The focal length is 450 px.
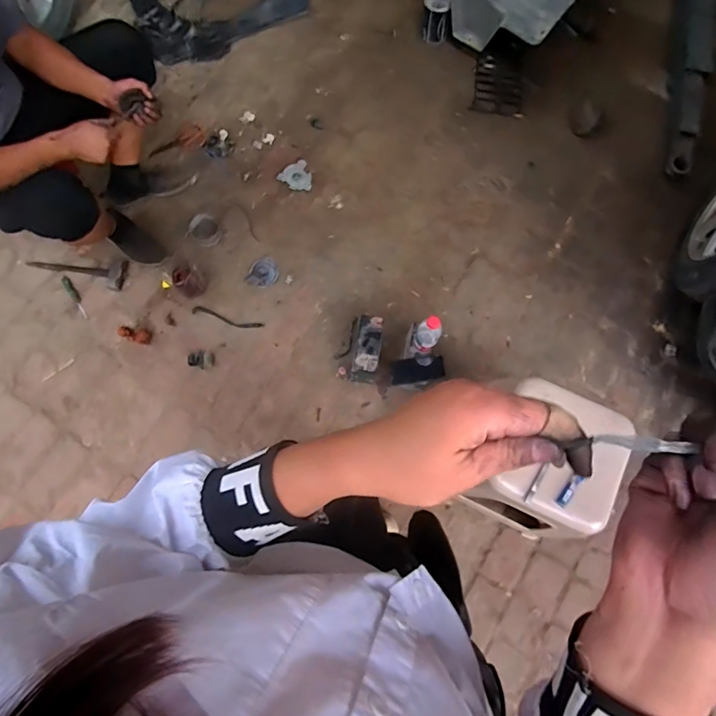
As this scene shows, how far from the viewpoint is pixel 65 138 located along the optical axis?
3.600 ft

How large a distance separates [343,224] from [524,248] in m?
0.620

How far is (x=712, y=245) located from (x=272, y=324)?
4.524ft

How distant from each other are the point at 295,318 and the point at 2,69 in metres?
0.950

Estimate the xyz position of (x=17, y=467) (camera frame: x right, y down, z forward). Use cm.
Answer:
(-108.6, 34.8, 144.9)

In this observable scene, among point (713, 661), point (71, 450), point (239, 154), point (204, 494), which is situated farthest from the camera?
point (239, 154)

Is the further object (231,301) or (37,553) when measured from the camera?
(231,301)

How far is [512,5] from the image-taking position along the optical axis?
1541 mm

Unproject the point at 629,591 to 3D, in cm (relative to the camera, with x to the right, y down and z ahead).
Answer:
(13.6, 11.7, 22.7)

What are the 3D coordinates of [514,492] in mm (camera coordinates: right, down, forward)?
(336, 288, 976)

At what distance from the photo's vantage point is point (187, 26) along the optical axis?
1659 millimetres

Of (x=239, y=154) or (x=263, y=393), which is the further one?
(x=239, y=154)

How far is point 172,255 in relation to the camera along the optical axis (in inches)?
59.28

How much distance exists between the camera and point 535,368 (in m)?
1.471

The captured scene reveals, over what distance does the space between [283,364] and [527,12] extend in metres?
1.444

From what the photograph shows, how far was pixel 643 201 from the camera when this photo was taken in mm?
1603

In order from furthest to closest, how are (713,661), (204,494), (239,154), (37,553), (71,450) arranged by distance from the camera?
(239,154) > (71,450) > (204,494) > (37,553) > (713,661)

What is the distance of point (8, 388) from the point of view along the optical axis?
1.485 meters

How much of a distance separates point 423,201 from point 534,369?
696 mm

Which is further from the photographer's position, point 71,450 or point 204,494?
point 71,450

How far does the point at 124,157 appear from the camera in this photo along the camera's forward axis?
56.02 inches

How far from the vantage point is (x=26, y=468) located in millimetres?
1453

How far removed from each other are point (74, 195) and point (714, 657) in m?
1.437
